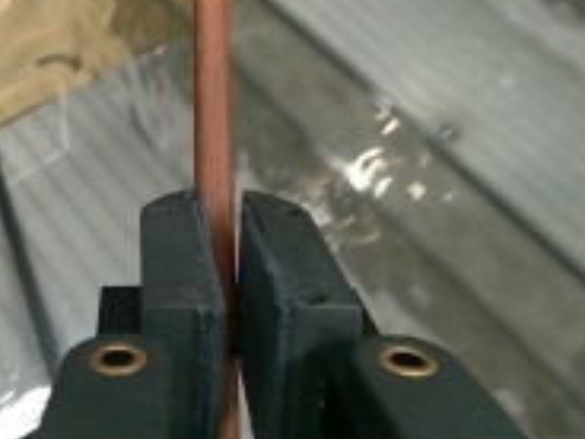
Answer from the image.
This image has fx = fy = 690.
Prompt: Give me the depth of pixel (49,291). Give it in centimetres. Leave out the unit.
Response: 22.1

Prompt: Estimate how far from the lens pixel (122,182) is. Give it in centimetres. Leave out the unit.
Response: 24.7

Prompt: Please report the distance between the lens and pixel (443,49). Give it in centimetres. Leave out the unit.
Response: 31.7

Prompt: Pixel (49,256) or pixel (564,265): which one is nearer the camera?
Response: pixel (564,265)

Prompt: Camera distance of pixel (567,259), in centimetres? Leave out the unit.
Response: 17.9

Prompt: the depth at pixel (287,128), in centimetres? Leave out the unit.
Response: 18.9

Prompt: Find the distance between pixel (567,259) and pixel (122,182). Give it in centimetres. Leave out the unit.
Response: 14.5

